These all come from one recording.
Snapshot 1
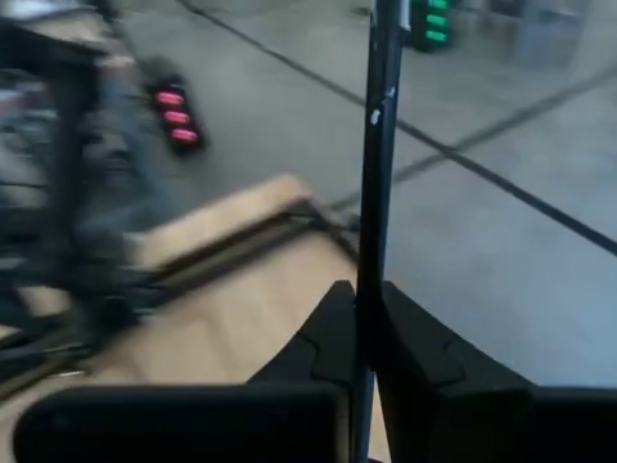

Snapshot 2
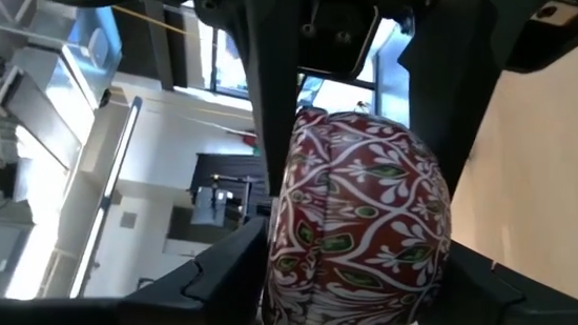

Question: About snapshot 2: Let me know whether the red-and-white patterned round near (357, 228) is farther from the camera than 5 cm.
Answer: Yep.

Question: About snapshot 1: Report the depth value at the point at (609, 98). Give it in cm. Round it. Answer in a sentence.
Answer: The camera is separated from the point at (609, 98) by 248 cm.

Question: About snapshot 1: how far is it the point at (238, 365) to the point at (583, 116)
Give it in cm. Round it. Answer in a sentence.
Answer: Taking depth into account, the point at (238, 365) and the point at (583, 116) are 265 cm apart.

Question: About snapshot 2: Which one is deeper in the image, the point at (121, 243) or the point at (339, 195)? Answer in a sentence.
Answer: Ranking the point at (339, 195) and the point at (121, 243) by depth, the farther comes out as the point at (121, 243).

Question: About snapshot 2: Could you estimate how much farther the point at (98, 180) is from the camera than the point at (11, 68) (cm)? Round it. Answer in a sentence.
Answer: From the camera, the point at (98, 180) is more distant than the point at (11, 68) by 117 cm.

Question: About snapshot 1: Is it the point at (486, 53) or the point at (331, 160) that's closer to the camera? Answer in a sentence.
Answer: Between the point at (486, 53) and the point at (331, 160), the one closer to the camera is the point at (331, 160).

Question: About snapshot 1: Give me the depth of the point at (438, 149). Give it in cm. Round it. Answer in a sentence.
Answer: The estimated depth of the point at (438, 149) from the camera is 237 cm.

